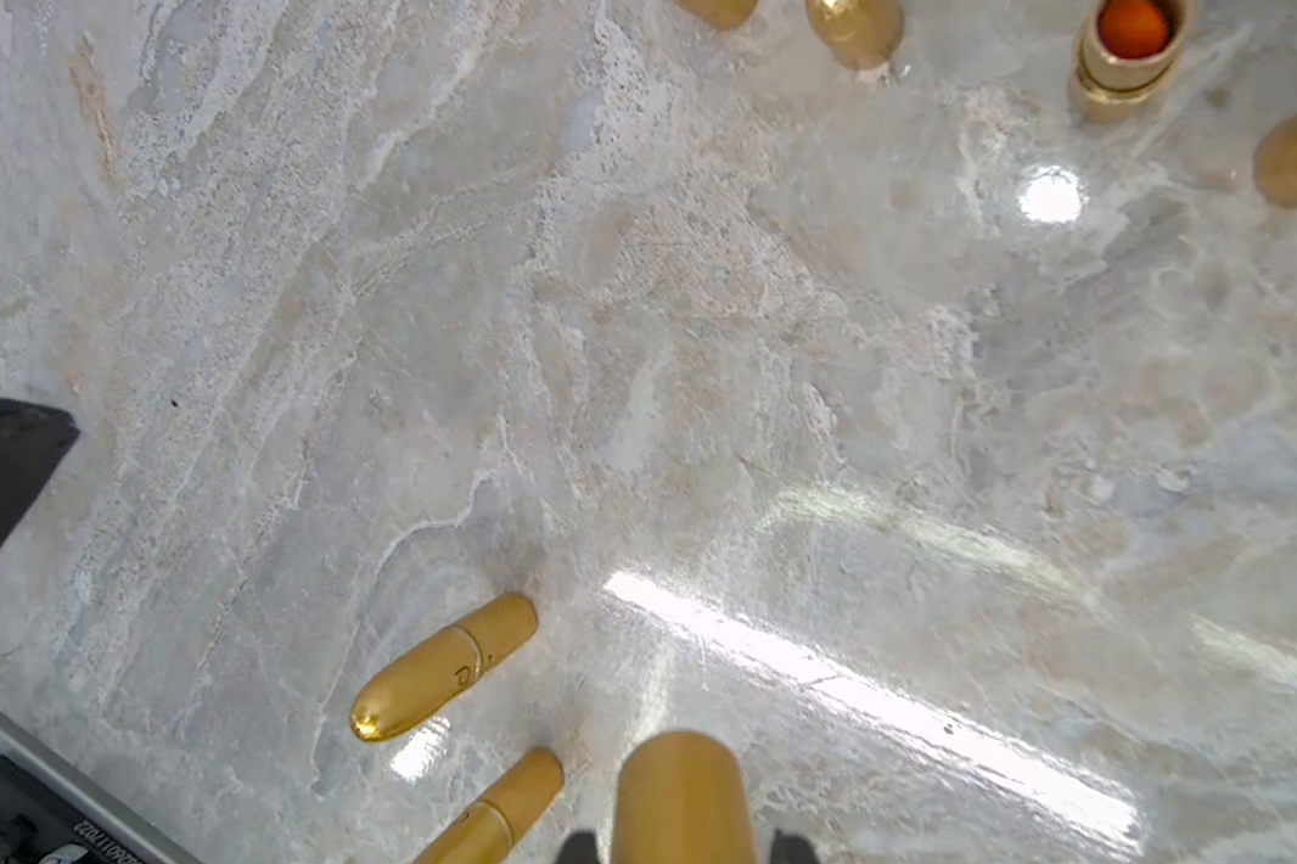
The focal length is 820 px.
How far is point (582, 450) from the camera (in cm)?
26.8
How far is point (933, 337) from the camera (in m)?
0.22
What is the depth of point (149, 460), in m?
0.35
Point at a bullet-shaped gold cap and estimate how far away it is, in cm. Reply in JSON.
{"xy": [445, 665], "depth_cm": 24.3}
